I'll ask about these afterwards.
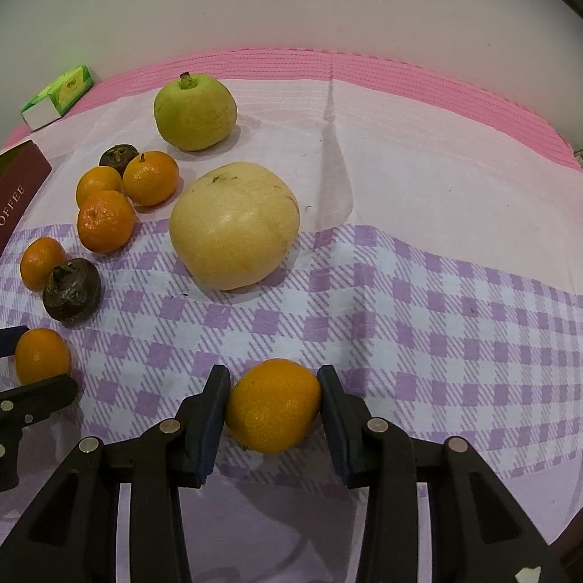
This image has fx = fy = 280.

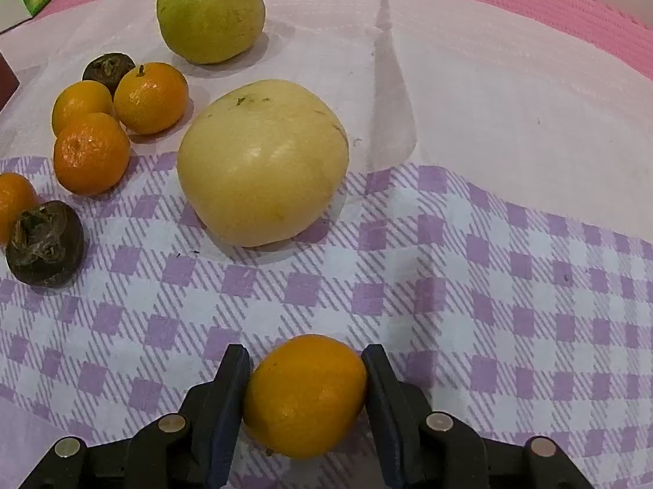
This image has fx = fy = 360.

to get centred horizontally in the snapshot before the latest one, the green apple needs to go right.
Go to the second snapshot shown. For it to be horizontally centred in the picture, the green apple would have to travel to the right.
